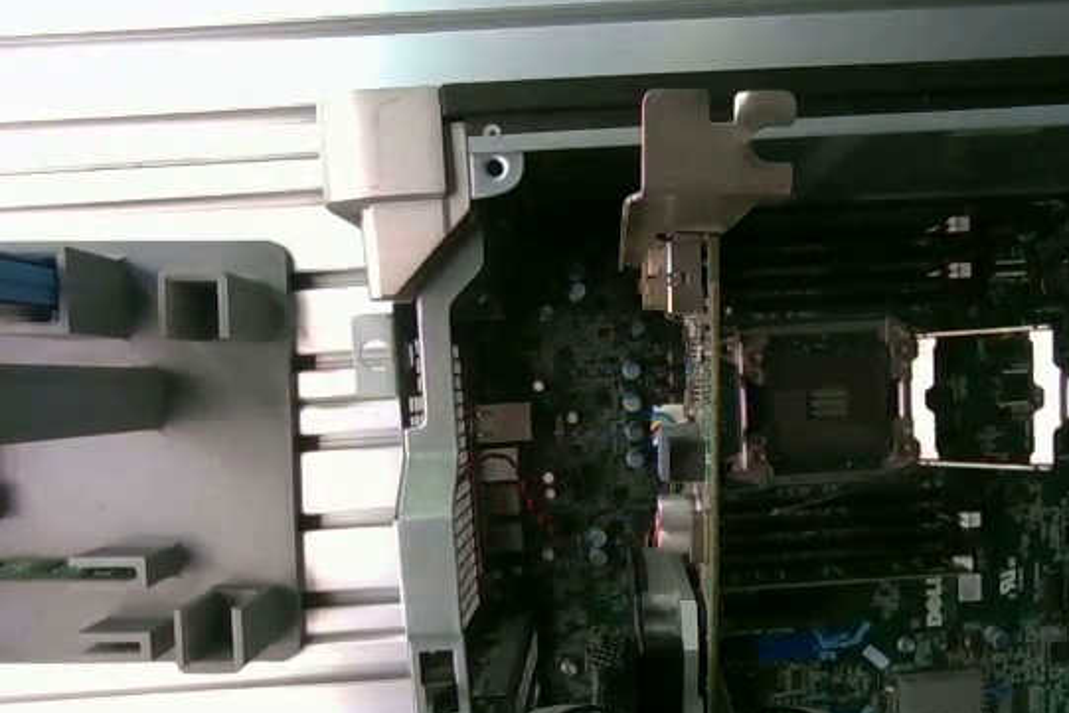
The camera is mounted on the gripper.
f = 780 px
What is wider in real life, the silver bracket at 398,168 or the CPU socket at 822,390?
CPU socket
To get to the CPU socket at 822,390, does the silver bracket at 398,168 need to travel up or down in the frame?
down
Which is it in the photo: is the CPU socket at 822,390 to the left or to the right of the silver bracket at 398,168?
right
Tell me whether the silver bracket at 398,168 has to head closer to the camera or farther from the camera to reach the CPU socket at 822,390.
farther
